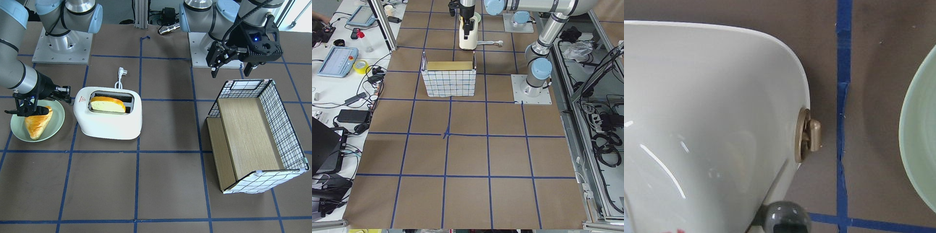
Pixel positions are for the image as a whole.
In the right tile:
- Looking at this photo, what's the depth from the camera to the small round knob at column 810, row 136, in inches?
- 9.2 in.
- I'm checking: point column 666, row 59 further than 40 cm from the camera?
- No.
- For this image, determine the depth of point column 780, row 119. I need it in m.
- 0.194 m.
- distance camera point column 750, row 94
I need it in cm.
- 17.4 cm.
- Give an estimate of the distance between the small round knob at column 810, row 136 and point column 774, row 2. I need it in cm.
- 10.3 cm.
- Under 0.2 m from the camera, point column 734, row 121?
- Yes.
